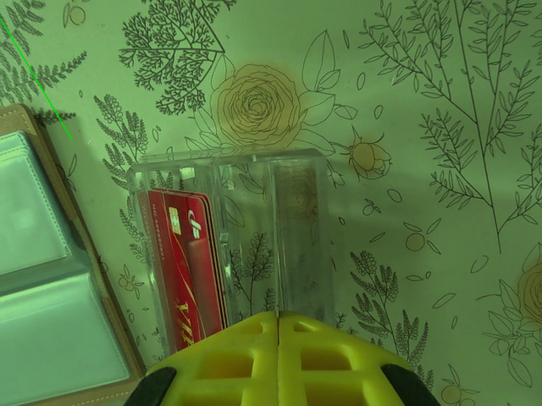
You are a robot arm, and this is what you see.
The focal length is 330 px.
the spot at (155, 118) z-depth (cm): 15.4
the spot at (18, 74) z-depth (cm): 15.3
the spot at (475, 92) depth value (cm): 14.5
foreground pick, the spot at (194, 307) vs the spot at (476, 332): spot at (194, 307)
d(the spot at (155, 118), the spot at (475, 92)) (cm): 14.5
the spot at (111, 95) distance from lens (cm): 15.3
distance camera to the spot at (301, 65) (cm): 14.6
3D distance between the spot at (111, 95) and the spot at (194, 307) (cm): 10.4
